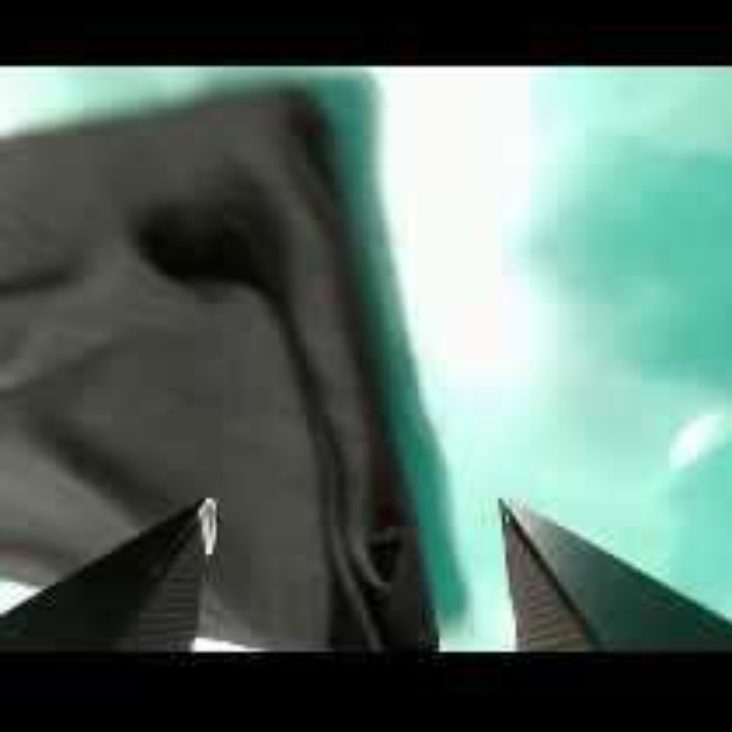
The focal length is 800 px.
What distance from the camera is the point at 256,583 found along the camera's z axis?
0.320 metres

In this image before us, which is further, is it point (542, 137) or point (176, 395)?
point (176, 395)

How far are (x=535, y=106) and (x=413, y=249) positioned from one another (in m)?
0.051

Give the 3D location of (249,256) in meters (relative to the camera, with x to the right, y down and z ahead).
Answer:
(-0.036, -0.034, 0.246)

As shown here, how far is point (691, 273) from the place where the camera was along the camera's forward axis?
0.675 feet

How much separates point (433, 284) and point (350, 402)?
49 millimetres

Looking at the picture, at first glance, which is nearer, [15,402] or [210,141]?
[210,141]

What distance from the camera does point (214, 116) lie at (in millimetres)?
227

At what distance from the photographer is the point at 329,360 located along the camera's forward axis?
0.252m

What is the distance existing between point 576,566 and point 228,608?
0.237 m

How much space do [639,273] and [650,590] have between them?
11.1cm

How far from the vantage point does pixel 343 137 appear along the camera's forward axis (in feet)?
0.729

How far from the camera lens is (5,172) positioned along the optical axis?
268 millimetres

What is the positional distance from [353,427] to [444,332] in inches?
1.78

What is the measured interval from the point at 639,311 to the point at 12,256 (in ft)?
0.704

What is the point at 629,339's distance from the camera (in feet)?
0.722

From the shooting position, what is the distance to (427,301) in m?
0.239

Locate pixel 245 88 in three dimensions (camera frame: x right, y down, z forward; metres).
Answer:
(-0.033, -0.076, 0.220)

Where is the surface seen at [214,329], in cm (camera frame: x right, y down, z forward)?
(-5.1, -1.2, 26.5)

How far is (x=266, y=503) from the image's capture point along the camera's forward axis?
0.295 m
